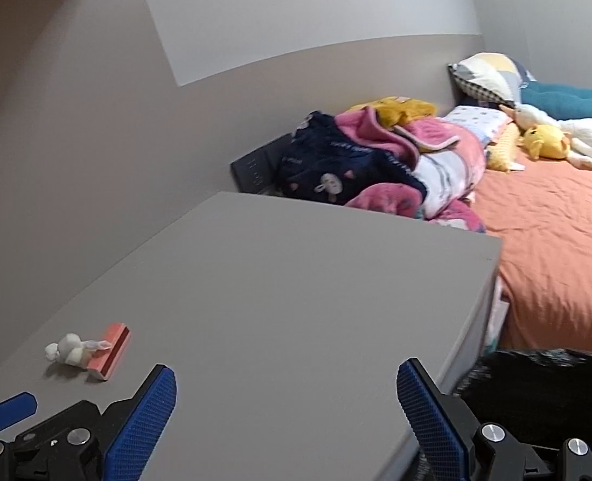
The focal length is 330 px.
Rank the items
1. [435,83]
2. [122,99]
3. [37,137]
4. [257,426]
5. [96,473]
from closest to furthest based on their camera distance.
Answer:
[96,473], [257,426], [37,137], [122,99], [435,83]

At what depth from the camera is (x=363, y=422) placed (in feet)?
0.62

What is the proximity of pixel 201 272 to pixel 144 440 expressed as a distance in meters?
0.33

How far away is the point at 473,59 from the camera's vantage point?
1436 millimetres

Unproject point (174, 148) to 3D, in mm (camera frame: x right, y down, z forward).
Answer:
(-209, -165, 539)

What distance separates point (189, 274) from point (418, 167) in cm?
50.1

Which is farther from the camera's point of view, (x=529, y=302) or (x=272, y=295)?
(x=529, y=302)

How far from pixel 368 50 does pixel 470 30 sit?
1508mm

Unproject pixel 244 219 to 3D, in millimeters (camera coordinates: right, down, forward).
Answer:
(-75, -32, 486)

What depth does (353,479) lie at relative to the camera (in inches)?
6.13

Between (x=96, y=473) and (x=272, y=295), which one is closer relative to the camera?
(x=96, y=473)

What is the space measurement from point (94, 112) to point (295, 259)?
0.39 metres

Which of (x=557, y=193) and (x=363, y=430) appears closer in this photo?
(x=363, y=430)

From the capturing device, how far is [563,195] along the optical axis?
30.97 inches

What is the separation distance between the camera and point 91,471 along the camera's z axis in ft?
0.18

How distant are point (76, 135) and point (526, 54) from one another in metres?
2.81

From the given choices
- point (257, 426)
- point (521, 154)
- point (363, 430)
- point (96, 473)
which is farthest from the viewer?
point (521, 154)

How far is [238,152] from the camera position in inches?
25.14

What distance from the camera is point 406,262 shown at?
308 millimetres

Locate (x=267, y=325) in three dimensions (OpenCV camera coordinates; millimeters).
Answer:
(-25, 75, 288)

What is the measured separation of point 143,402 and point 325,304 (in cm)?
22.1

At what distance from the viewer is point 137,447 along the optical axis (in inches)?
2.84

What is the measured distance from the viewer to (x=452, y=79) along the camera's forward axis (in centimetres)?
143.8
